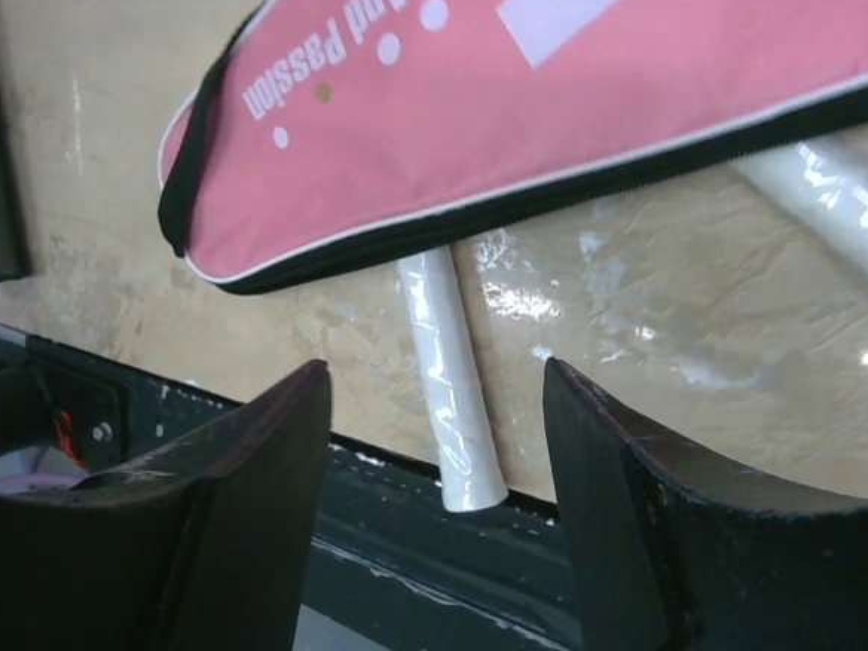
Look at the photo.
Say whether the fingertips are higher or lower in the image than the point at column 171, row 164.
lower

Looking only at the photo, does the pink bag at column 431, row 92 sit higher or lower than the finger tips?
higher

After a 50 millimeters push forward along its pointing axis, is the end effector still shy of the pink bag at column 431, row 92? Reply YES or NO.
YES

